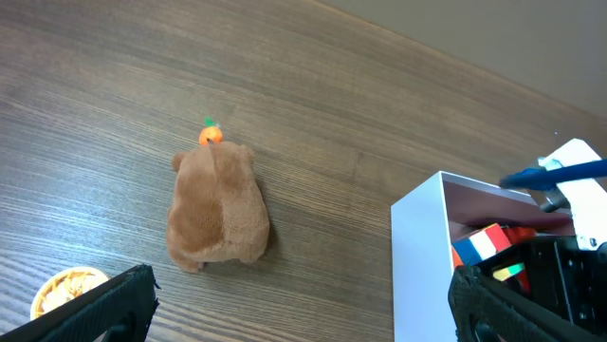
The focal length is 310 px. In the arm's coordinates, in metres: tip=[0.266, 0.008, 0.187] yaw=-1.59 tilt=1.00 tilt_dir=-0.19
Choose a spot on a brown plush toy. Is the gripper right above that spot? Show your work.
Brown plush toy: pixel (218, 229)
Going straight down, the gripper lands at: (240, 322)
Offset right in the image ≈ -0.029 m
Offset up in the image ≈ 0.055 m
Image right, in the arm's axes = (cos(yaw), sin(yaw)) = (cos(-1.59), sin(-1.59)) = (-0.019, -1.000)
Image up, in the arm's axes = (-sin(yaw), cos(yaw)) = (1.000, -0.019)
Move = offset right * image right + offset up * image up = -0.029 * (-0.019, -1.000) + 0.055 * (1.000, -0.019) = (0.056, 0.028) m
Goal = tip + move = (0.266, 0.008) + (0.056, 0.028) = (0.322, 0.036) m
Distance to move = sqrt(0.056^2 + 0.028^2) = 0.063 m
Lined up (within 0.02 m)? 0.063 >= 0.02, so no
